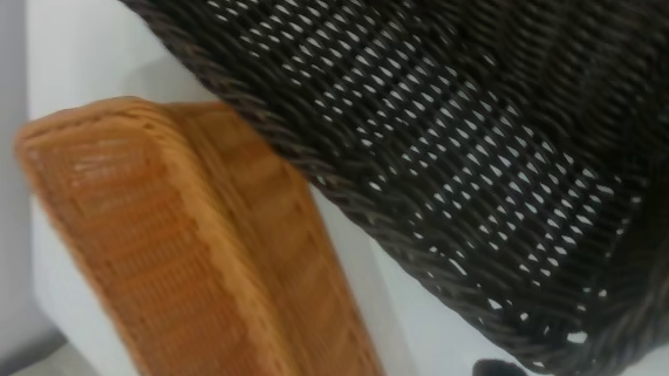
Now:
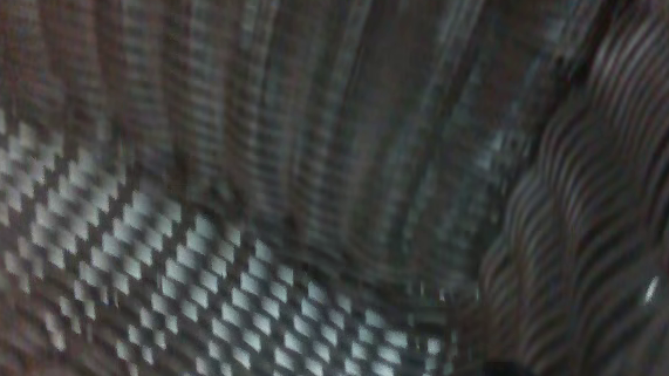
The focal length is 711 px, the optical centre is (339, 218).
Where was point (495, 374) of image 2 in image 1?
on the gripper
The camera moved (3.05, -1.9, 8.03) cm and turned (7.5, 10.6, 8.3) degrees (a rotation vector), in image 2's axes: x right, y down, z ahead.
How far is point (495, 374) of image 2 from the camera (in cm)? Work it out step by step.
Same point in image 1: it moves with the camera, so can't triangulate
Depth: about 11.7 cm
